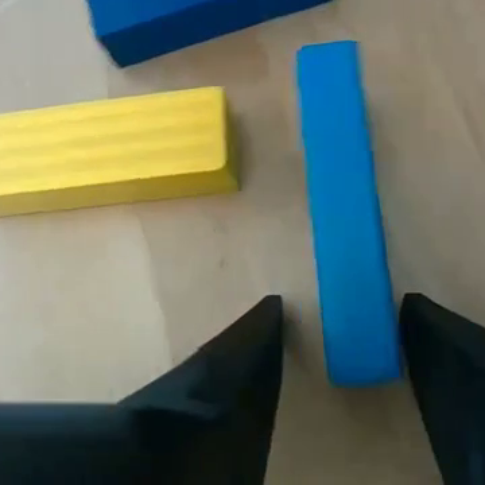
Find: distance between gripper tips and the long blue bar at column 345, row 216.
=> That's about 3.3 centimetres.
